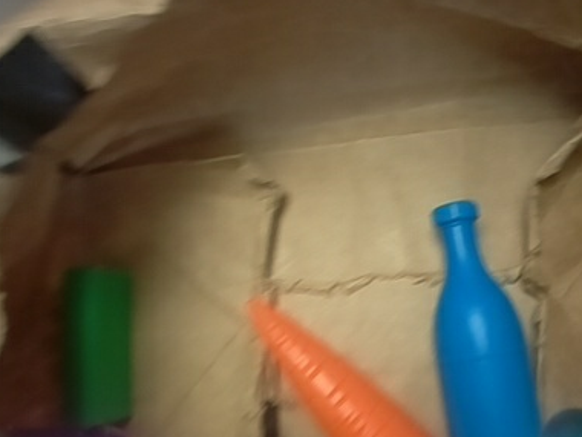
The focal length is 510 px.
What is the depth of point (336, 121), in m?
0.219
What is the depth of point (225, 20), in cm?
18.2
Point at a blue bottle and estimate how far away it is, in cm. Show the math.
Pixel: (480, 344)
Opposite edges: (439, 365), (527, 351)
Apparent span = √((527 - 439)² + (365 - 351)²) = 89 px
Actual span ≈ 3.1 cm
Depth = focal length × actual span / apparent span = 510 × 3.1 / 89 = 17.8 cm
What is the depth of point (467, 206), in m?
0.186
